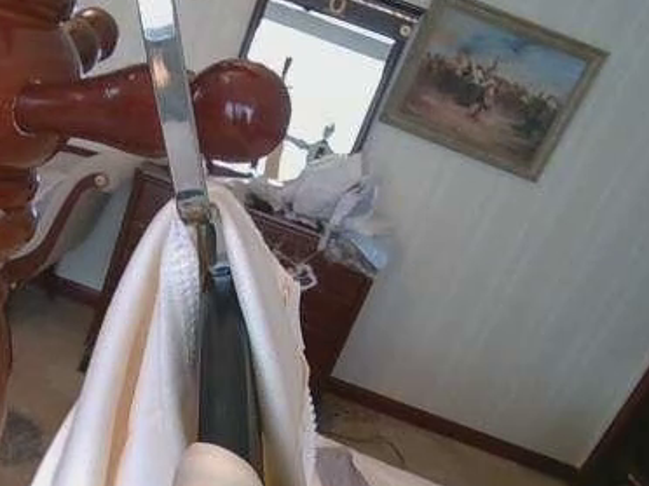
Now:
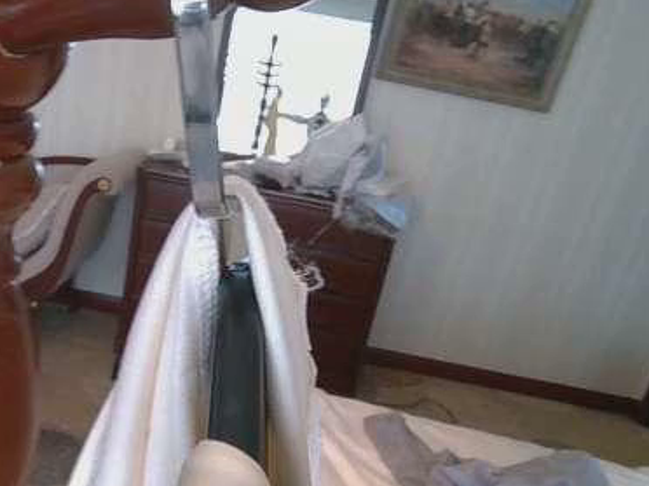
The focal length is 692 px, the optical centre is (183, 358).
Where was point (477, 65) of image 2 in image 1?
[476, 125]
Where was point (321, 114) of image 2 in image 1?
[324, 142]
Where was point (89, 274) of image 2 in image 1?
[72, 264]
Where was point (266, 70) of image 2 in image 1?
hidden
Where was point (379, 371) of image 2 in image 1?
[339, 403]
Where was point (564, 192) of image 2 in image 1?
[539, 260]
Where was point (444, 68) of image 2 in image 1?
[445, 124]
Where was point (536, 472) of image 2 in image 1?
out of view
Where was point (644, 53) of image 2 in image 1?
[632, 142]
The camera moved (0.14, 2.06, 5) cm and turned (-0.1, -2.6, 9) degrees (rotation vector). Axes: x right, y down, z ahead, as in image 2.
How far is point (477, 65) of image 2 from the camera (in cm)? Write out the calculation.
Same point in image 1: (476, 125)
Lens distortion: small
Without the rotation = (476, 125) rotated by (0.1, 2.6, -9) degrees = (472, 73)
Shift in y = 73 - 65 = 8 px, too small to triangulate
Depth by eye: about 296.5 cm
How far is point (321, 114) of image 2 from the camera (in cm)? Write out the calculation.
Same point in image 1: (324, 142)
Lens distortion: small
Without the rotation = (324, 142) rotated by (0.1, 2.6, -9) degrees = (321, 117)
Shift in y = 117 - 114 = 3 px, too small to triangulate
Depth by eye: about 308.6 cm
